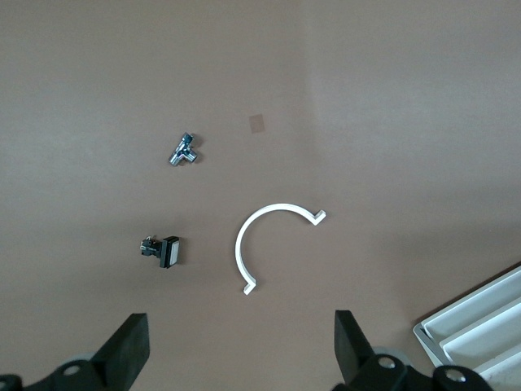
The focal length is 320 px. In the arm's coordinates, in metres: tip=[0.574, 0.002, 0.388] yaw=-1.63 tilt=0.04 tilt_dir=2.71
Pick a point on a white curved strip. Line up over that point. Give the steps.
White curved strip: pixel (315, 219)
Going straight down, the gripper lands at: (260, 207)
Offset right in the picture ≈ 0.093 m
Offset up in the picture ≈ -0.020 m
Picture right, in the arm's axes = (cos(yaw), sin(yaw)) = (cos(-1.63), sin(-1.63)) = (-0.059, -0.998)
Picture up, in the arm's axes = (-sin(yaw), cos(yaw)) = (0.998, -0.059)
Move = offset right × picture right + offset up × picture up = 0.093 × (-0.059, -0.998) + (-0.020) × (0.998, -0.059) = (-0.025, -0.092) m
Goal = tip + move = (0.574, 0.002) + (-0.025, -0.092) = (0.549, -0.090) m
Length of the move = √((-0.025)² + (-0.092)²) = 0.095 m
Lined up before moving (within 0.02 m)? 0.095 ≥ 0.02, so no
